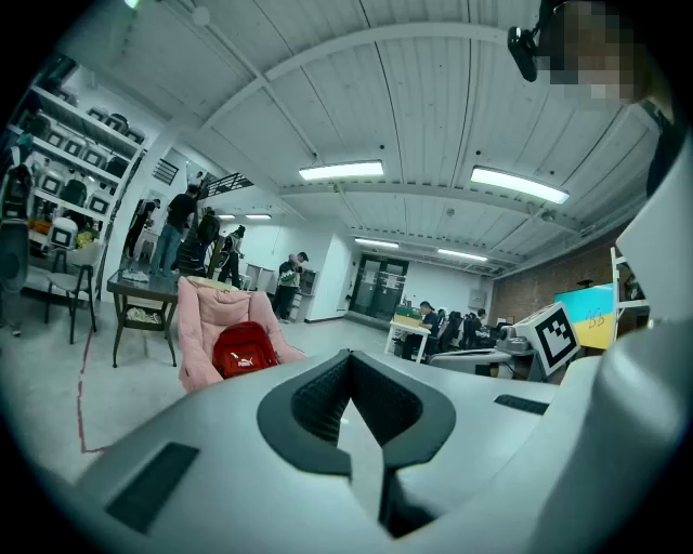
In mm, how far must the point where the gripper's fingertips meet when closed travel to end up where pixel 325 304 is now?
4380

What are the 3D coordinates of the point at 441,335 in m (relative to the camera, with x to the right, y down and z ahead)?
(1.814, 1.198, 2.792)

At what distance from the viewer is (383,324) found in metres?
4.852

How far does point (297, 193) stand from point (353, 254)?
2668 mm

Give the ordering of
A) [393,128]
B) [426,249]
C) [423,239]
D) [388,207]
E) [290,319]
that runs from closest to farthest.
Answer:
[393,128] → [388,207] → [290,319] → [423,239] → [426,249]

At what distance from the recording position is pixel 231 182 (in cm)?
437.7

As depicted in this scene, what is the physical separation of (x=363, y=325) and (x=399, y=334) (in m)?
1.604

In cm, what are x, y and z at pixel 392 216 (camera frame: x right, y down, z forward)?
(103.2, -130.5, 353.6)

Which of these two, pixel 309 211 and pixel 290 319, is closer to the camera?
pixel 290 319

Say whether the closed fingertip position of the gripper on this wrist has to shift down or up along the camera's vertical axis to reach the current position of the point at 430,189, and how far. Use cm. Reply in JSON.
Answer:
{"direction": "up", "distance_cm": 135.5}

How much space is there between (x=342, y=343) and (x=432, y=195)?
3171 millimetres

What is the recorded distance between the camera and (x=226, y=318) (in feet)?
2.856

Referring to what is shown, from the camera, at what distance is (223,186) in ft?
14.676

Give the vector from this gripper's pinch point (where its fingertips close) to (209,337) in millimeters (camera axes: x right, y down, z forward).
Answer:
(-782, 302, 616)

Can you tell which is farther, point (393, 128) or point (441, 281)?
point (441, 281)

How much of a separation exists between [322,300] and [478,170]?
396.8 cm

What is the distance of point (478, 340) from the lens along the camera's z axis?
113.91 inches

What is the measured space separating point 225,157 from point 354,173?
2359 mm

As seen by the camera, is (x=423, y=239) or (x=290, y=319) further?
(x=423, y=239)

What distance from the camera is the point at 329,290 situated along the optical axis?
444.3 cm

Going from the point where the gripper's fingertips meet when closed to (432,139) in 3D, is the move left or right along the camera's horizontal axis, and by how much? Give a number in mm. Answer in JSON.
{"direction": "right", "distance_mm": 961}

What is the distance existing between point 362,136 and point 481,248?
3.877m

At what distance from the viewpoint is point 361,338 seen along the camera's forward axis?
12.565 feet

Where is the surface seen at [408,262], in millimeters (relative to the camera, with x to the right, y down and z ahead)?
(1981, -378, 5061)

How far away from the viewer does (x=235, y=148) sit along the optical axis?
85.43 inches

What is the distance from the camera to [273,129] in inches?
68.46

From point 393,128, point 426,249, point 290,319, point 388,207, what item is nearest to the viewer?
point 393,128
